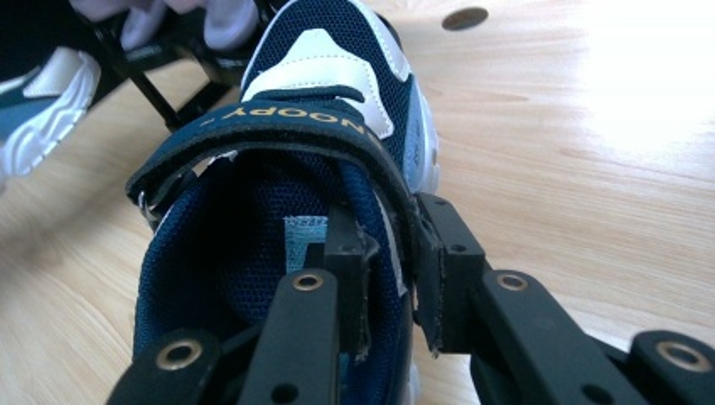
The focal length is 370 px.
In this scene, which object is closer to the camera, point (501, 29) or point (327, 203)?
point (327, 203)

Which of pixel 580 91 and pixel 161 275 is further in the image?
pixel 580 91

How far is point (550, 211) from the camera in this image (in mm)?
223

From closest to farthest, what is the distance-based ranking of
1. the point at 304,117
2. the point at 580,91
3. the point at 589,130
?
the point at 304,117 → the point at 589,130 → the point at 580,91

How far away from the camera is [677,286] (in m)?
0.18

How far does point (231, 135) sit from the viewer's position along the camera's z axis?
0.272 ft

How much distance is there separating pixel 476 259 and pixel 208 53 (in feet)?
0.91

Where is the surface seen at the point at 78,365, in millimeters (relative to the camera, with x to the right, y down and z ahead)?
(-203, 120, 266)

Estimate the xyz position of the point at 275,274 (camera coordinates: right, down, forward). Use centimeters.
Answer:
(-2.5, 2.2, 11.1)

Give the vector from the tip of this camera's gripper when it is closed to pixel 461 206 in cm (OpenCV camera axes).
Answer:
(6.1, -0.3, 13.4)

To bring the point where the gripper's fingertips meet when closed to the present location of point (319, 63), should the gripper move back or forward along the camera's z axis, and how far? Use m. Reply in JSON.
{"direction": "forward", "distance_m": 0.025}

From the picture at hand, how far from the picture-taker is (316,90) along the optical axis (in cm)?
12.6

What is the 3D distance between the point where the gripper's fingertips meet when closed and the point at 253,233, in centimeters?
4.1

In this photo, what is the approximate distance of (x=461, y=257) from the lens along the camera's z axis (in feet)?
0.24

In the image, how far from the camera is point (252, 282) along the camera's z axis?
11.1 centimetres

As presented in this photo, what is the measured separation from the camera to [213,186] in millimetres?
98

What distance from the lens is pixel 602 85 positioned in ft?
0.90

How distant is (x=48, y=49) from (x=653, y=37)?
0.50m

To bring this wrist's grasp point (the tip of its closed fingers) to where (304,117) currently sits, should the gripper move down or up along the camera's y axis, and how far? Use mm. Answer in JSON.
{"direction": "up", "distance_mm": 26}

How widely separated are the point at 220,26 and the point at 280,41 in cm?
15.2

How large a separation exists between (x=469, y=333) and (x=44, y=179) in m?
0.61

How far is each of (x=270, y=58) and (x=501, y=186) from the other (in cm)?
17.0

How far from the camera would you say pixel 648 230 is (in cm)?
19.7

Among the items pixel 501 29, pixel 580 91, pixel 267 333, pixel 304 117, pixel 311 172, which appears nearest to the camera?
pixel 267 333

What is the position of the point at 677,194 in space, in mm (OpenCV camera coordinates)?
(180, -4, 204)

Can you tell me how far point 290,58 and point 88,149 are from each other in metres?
0.50
